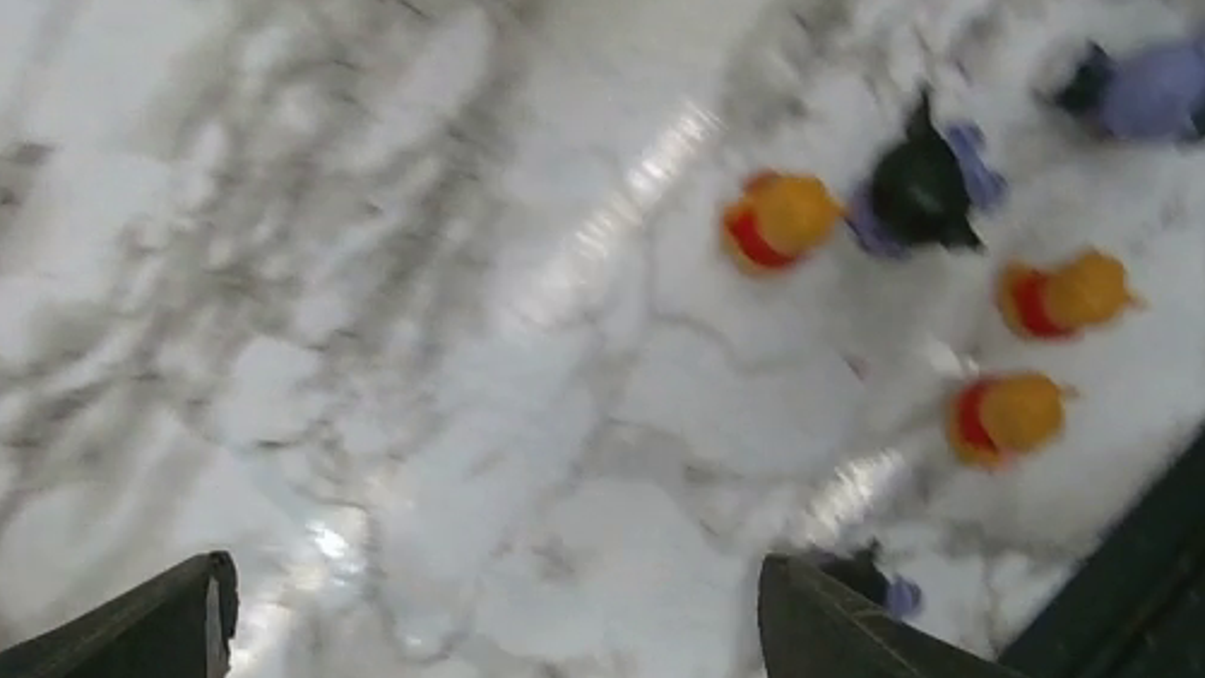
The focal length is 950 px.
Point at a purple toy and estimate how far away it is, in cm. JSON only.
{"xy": [1160, 92], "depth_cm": 31.1}
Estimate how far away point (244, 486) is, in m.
0.335
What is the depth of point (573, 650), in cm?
33.6
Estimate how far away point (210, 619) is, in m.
0.139
